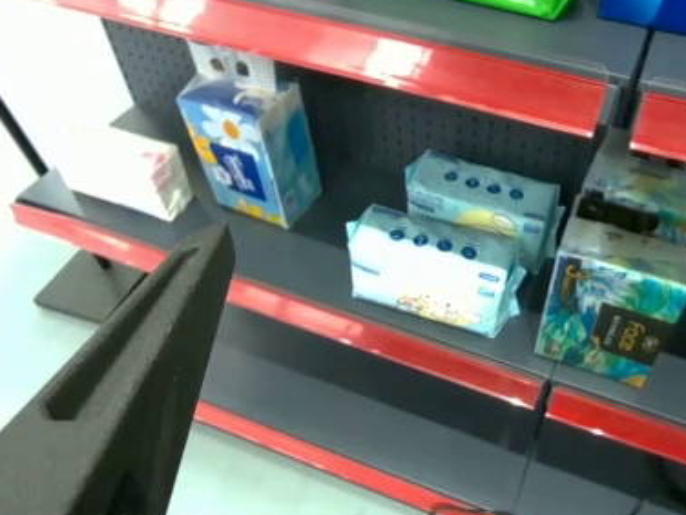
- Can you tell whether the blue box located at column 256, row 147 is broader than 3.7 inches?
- Yep
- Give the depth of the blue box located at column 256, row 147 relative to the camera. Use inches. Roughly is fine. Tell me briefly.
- Roughly 30 inches.
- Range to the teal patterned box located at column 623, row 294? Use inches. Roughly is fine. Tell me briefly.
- Around 23 inches.
